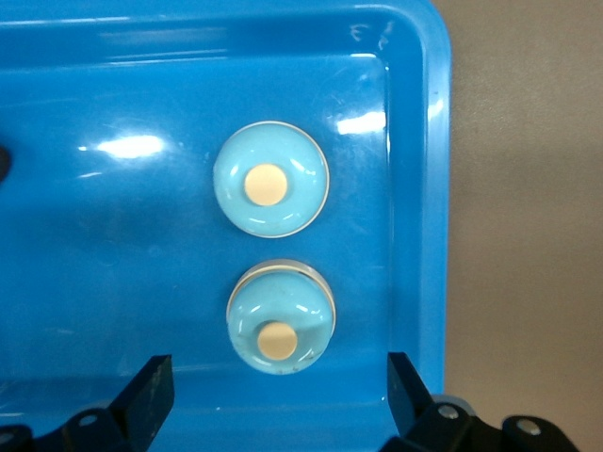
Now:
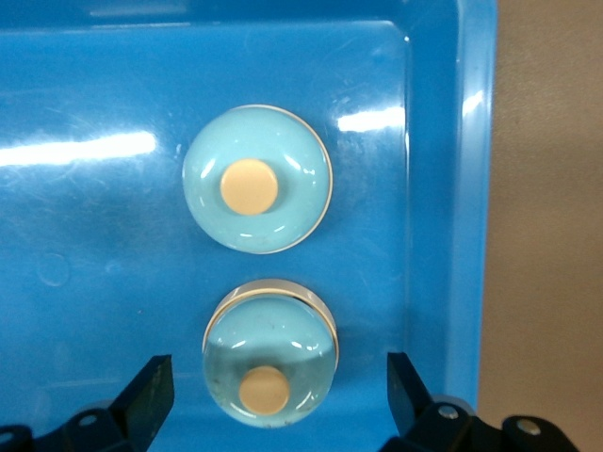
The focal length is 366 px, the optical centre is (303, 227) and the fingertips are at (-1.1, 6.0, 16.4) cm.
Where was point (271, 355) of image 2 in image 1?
[282, 315]
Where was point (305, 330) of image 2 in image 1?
[309, 297]
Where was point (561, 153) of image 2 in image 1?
[512, 156]
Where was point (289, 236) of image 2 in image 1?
[295, 223]
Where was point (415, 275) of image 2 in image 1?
[395, 257]
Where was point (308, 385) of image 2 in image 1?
[311, 340]
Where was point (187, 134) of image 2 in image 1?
[214, 143]
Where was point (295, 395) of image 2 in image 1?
[301, 347]
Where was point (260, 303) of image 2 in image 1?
[273, 276]
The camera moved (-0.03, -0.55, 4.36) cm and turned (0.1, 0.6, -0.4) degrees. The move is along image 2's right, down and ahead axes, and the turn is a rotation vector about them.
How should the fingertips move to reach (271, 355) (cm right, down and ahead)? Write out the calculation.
Match in image 1: (282, 315)
Lens distortion: small
Without the rotation = (282, 315) rotated by (-0.1, -0.6, 0.4) degrees = (278, 316)
Disparity in y = 316 − 355 = -39 px
Pixels from centre = 316 − 227 = 89 px
Depth = (focal length × move down − pixels from centre × move ahead) ÷ disparity = (366 × (-0.55) − 89 × 4.36) ÷ (-39) = (-201.3 − 388.04) ÷ (-39) = -589.34 ÷ (-39) = 15.1 cm
Right of the camera = (x − centre x) × depth ÷ focal length = (271 − 303) × 15.1 ÷ 366 = -1.3 cm
Down from the camera = (y − centre y) × depth ÷ focal length = (355 − 227) × 15.1 ÷ 366 = 5.3 cm
Offset = (right, down, depth) − fingertips = (-1.3, 5.3, 15.1) − (-1.1, 6.0, 16.4) = (-0.2, -0.7, -1.3) cm
Would the fingertips close on that exact spot? yes
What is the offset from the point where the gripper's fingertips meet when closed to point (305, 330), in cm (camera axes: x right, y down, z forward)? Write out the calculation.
Match in image 1: (309, 297)
Lens distortion: small
Without the rotation = (309, 297) rotated by (-0.1, -0.6, 0.4) degrees = (305, 298)
Disparity in y = 298 − 330 = -32 px
Pixels from centre = 298 − 227 = 71 px
Depth = (focal length × move down − pixels from centre × move ahead) ÷ disparity = (366 × (-0.55) − 71 × 4.36) ÷ (-32) = (-201.3 − 309.56) ÷ (-32) = -510.86 ÷ (-32) = 16.0 cm
Right of the camera = (x − centre x) × depth ÷ focal length = (305 − 303) × 16.0 ÷ 366 = 0.1 cm
Down from the camera = (y − centre y) × depth ÷ focal length = (330 − 227) × 16.0 ÷ 366 = 4.5 cm
Offset = (right, down, depth) − fingertips = (0.1, 4.5, 16.0) − (-1.1, 6.0, 16.4) = (1.2, -1.5, -0.4) cm
Would the fingertips close on that exact spot? maybe
